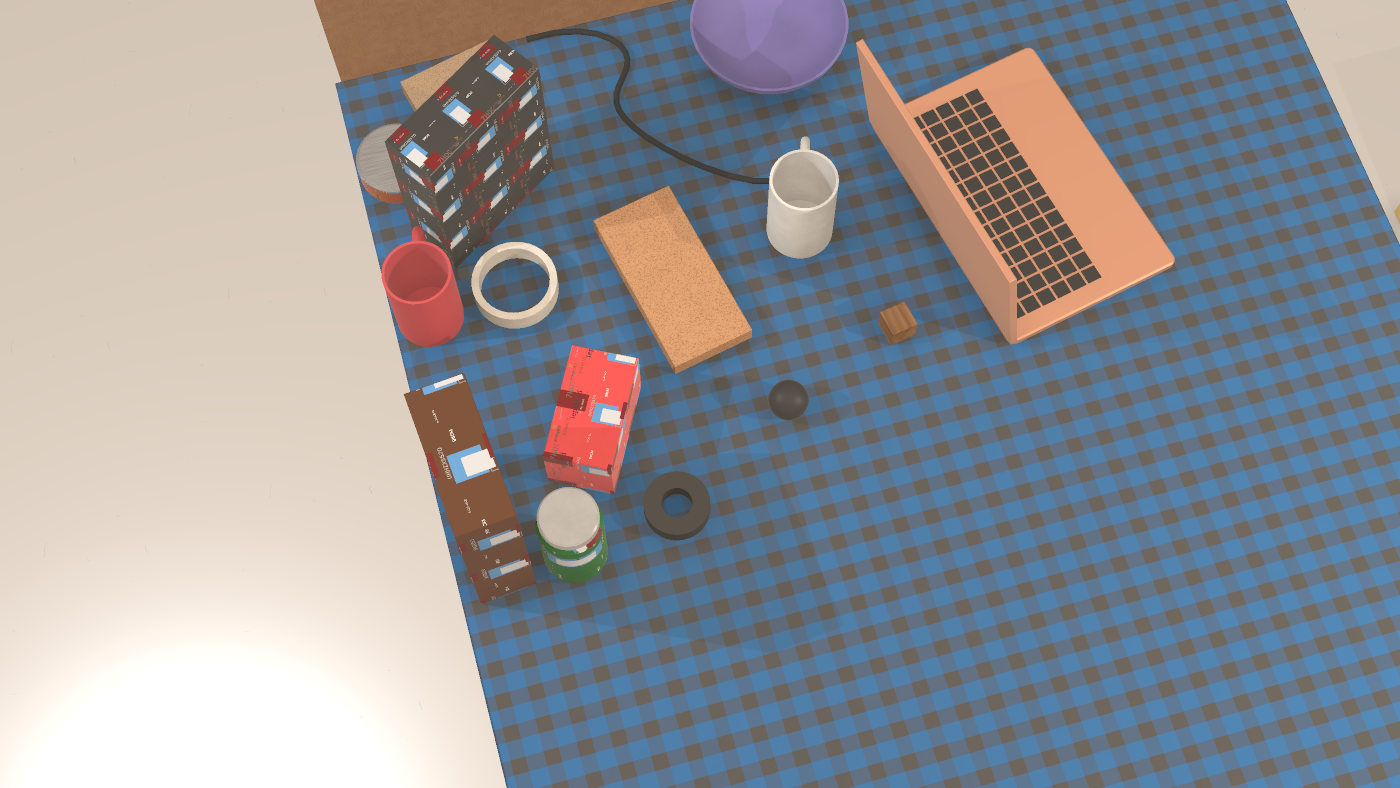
**Question:** From where this photo was taken, how far away is the spot at pixel column 1257, row 183? Round it.
**Answer:** Approx. 7 ft

**Question:** Quick one: depth of the box at column 471, row 487? Round it.
**Answer:** Approx. 6 ft

**Question:** So is the mug at column 422, row 281 further from the camera than 10 ft, would you say?
**Answer:** No

**Question:** Where along the depth axis is the block at column 897, row 323, counting from the camera? Round it.
**Answer:** Approx. 7 ft

**Question:** If I'm looking through this camera, how far away is the spot at pixel column 991, row 18? Round it.
**Answer:** Approx. 7 ft

**Question:** Given the spot at pixel column 250, row 426 and the spot at pixel column 503, row 208, return the one closer to the camera.
**Answer:** The spot at pixel column 503, row 208

**Question:** What's the z-distance of the spot at pixel column 1058, row 101 from the camera? Round it.
**Answer:** Approx. 7 ft

